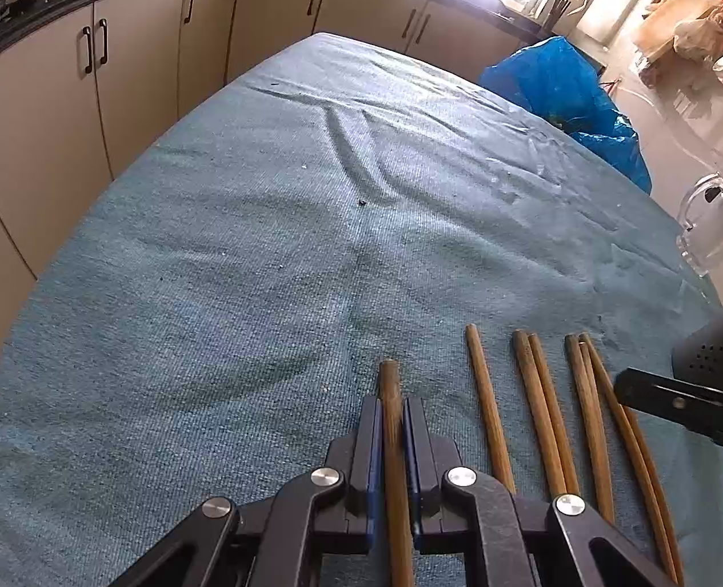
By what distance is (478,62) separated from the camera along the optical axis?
1.070 m

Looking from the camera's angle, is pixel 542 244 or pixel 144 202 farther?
pixel 542 244

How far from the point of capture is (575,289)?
20.5 centimetres

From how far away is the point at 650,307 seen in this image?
0.232m

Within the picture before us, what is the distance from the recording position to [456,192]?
0.221 metres

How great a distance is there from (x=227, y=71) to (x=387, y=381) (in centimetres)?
163.3

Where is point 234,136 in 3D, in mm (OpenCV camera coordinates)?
(-81, -99, 195)

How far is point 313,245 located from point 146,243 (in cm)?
8.0

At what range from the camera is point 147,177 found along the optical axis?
0.158m

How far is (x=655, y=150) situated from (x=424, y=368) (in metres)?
1.013

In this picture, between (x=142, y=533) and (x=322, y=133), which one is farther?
(x=322, y=133)

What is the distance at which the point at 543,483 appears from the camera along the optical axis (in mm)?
124

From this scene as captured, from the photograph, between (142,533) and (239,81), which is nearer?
(142,533)

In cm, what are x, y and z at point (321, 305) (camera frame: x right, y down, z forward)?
(-1.7, 0.5, 14.5)

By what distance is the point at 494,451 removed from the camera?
12.5 cm

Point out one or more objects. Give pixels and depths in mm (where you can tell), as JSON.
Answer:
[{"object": "single chopstick", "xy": [394, 449]}, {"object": "blue towel", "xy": [221, 277], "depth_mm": 140}, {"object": "loose chopsticks", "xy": [541, 421], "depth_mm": 138}]

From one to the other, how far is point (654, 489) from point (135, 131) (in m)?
1.317

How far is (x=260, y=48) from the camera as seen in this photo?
115.3cm
